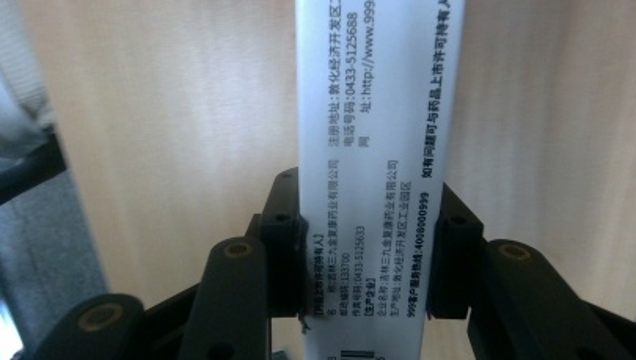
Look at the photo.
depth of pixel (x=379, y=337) 0.086 meters
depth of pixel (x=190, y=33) 0.153 meters
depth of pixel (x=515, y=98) 0.154 meters
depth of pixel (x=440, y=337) 0.200 meters
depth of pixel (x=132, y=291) 0.201 meters
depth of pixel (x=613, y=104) 0.152 meters
